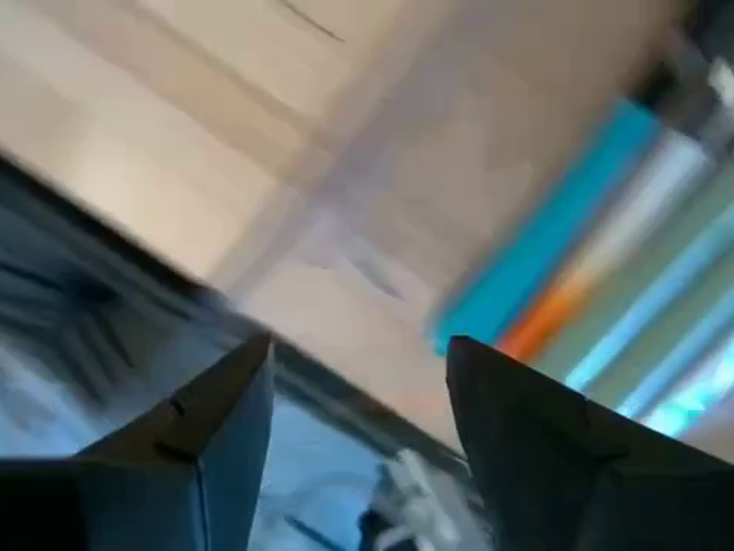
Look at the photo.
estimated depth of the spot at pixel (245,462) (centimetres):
7.9
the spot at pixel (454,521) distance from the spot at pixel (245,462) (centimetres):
16.1
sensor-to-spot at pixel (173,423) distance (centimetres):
6.3
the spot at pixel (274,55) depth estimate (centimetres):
14.8
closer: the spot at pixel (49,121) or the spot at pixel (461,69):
spot at pixel (461,69)
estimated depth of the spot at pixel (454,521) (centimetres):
21.1
